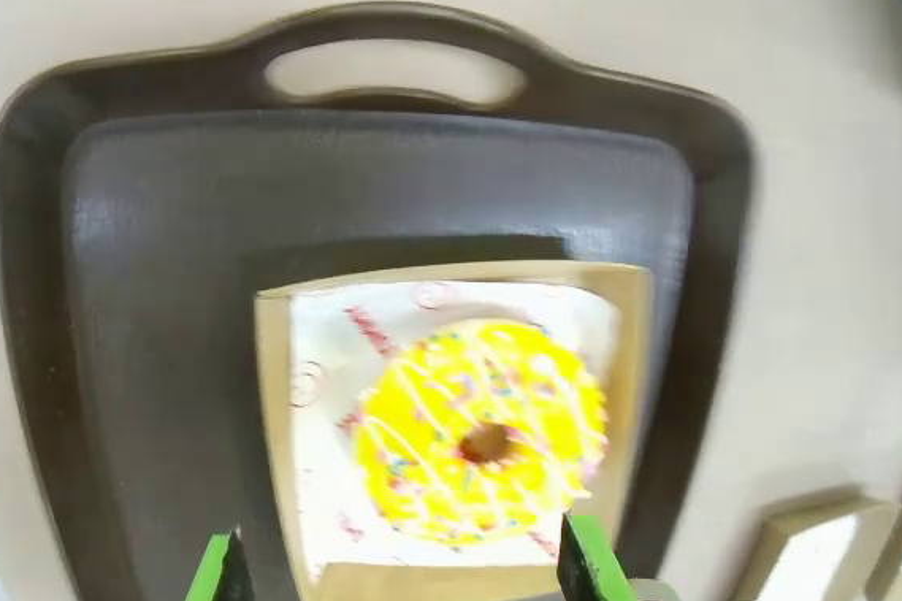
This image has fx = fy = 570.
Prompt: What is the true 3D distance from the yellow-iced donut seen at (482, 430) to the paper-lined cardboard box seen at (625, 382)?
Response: 6.0 cm.

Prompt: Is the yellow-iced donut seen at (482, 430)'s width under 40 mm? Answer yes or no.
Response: No.

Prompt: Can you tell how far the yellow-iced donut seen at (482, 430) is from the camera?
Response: 19.8 cm.

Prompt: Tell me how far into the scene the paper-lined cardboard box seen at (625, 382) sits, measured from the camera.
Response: 20.8 cm.

